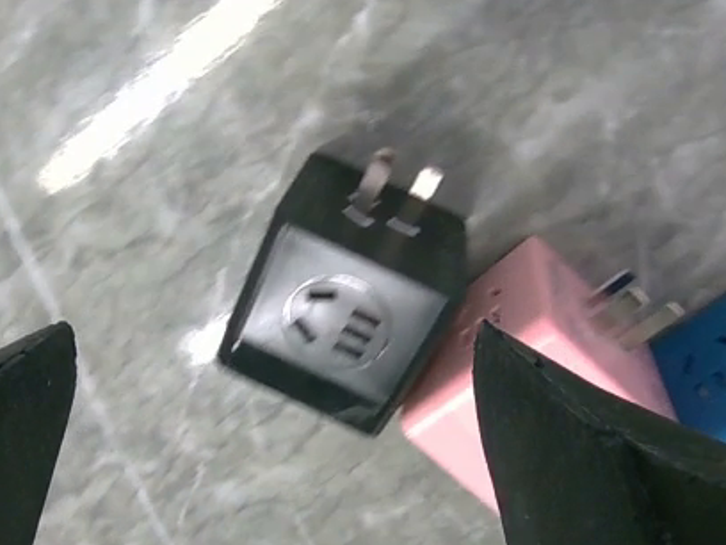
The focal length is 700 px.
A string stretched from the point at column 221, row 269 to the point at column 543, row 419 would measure 18.4 centimetres.
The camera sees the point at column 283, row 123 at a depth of 24.1 centimetres.
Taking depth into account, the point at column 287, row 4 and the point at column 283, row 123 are 4.0 centimetres apart.
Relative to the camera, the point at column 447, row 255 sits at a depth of 21.6 centimetres.
